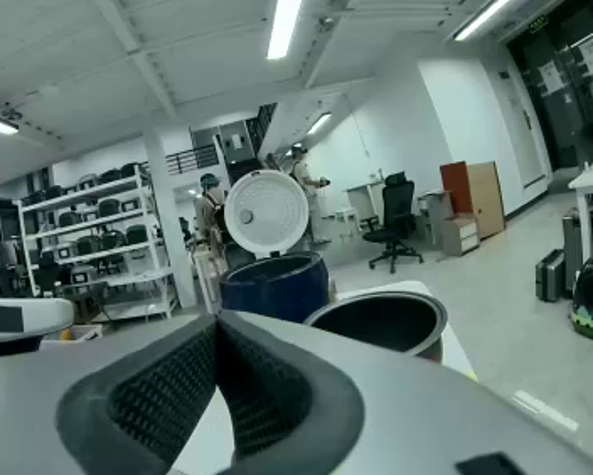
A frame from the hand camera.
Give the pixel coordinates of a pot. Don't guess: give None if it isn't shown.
(x=376, y=320)

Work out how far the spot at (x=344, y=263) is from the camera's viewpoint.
approx. 12 feet

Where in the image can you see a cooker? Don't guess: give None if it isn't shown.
(x=275, y=283)

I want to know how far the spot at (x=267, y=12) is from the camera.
approx. 6 feet

